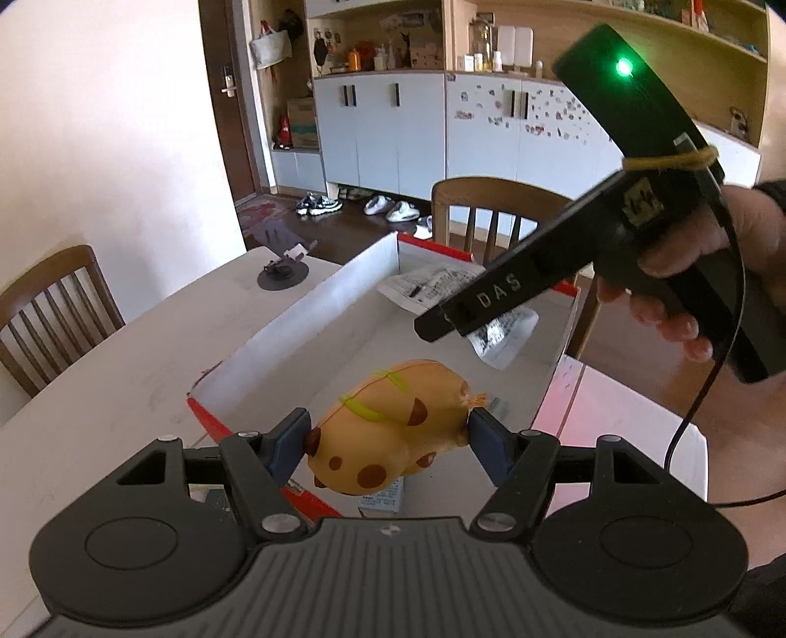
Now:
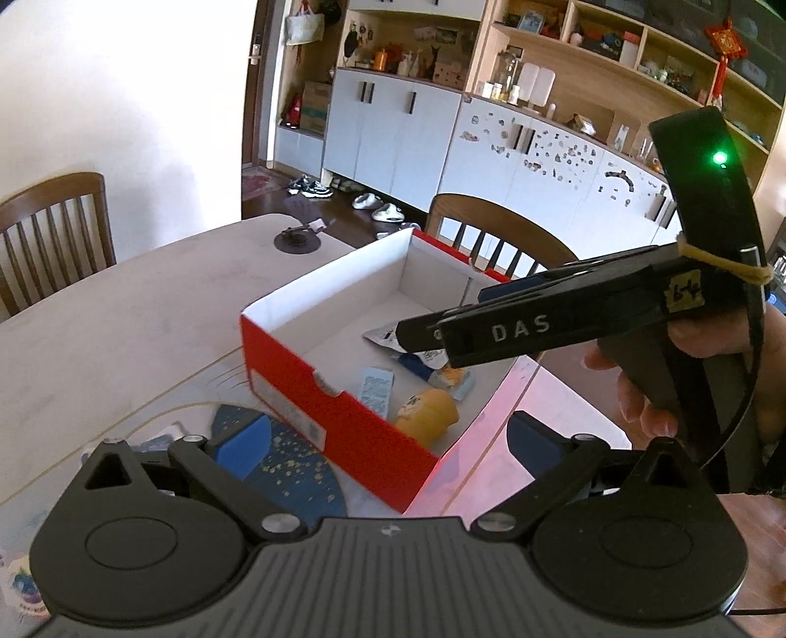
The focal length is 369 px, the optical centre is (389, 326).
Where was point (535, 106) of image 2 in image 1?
[522, 68]
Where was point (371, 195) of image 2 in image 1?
[381, 197]
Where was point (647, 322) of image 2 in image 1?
on the gripper
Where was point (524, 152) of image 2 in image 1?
[523, 118]
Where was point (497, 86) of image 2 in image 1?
[478, 57]
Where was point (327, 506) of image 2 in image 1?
hidden
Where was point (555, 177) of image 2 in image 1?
[561, 136]
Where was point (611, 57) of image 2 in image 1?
[584, 0]
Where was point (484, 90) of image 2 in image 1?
[466, 64]
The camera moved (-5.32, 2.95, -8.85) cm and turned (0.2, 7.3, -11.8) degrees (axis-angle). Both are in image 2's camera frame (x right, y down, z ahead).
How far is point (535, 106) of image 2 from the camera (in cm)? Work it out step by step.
Match in image 1: (522, 68)
Lens distortion: too large to triangulate
Depth by eye ≈ 174.3 cm
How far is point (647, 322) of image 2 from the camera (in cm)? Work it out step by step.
Match in image 1: it moves with the camera, so can't triangulate
Depth by eye ≈ 11.3 cm
